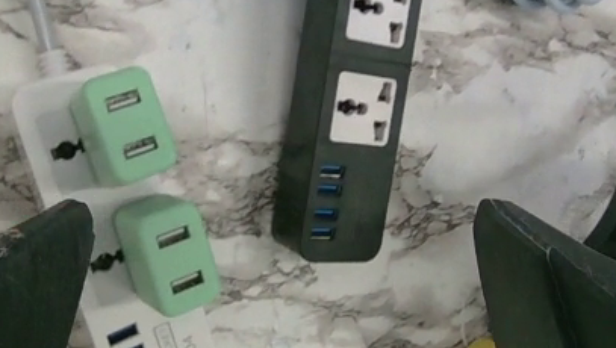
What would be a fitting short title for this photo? Charging gear on marble
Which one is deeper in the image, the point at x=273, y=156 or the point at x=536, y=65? point at x=536, y=65
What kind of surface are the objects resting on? They are on a white marble-patterned surface with grey and brown veining.
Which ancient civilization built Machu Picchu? Machu Picchu was built by the Inca civilization.
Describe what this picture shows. Between two dark gripper fingers, a dark power strip with blue USB ports lies beside a white one with two green USB adapters plugged into it, all on a marbled surface.
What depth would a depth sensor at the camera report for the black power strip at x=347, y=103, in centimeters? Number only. 32.2
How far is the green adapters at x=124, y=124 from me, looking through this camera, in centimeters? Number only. 23.9
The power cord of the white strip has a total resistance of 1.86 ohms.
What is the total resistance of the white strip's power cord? 1.86 ohms
